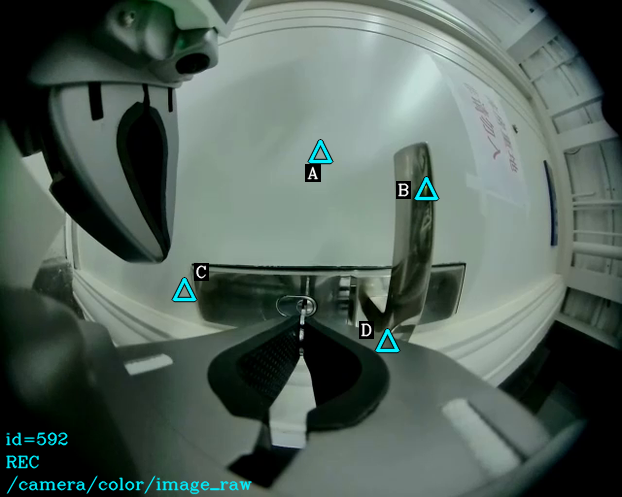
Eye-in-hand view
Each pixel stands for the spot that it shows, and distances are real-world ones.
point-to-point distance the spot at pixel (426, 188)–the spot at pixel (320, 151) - 10.7 cm.
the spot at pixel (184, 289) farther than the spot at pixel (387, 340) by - 9.6 cm.
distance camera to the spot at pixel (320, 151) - 13.3 cm.
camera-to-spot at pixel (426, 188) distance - 6.6 cm.
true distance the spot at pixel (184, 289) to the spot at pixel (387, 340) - 22.1 cm.
